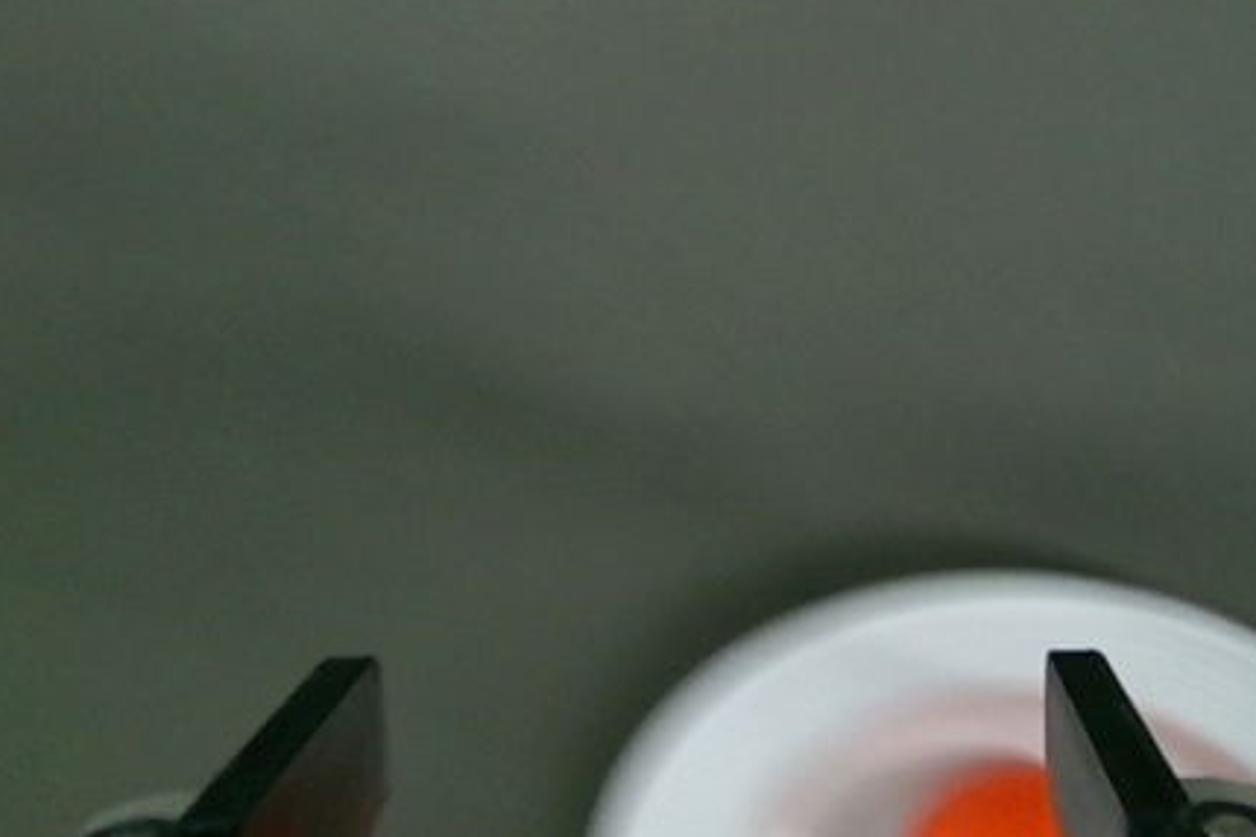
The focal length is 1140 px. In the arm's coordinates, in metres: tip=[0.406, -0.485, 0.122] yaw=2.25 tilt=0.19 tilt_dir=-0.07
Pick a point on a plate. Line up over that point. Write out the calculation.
Plate: pixel (753, 812)
Going straight down, the gripper lands at: (816, 428)
Offset right in the picture ≈ -0.015 m
Offset up in the picture ≈ -0.097 m
Picture right, in the arm's axes = (cos(yaw), sin(yaw)) = (cos(2.25), sin(2.25)) = (-0.628, 0.778)
Picture up, in the arm's axes = (-sin(yaw), cos(yaw)) = (-0.778, -0.628)
Move = offset right × picture right + offset up × picture up = -0.015 × (-0.628, 0.778) + (-0.097) × (-0.778, -0.628) = (0.085, 0.049) m
New position = tip + move = (0.406, -0.485) + (0.085, 0.049) = (0.491, -0.436) m
Distance to move = √(0.085² + 0.049²) = 0.098 m
Lined up to begin with (within 0.02 m)? 0.098 ≥ 0.02, so no
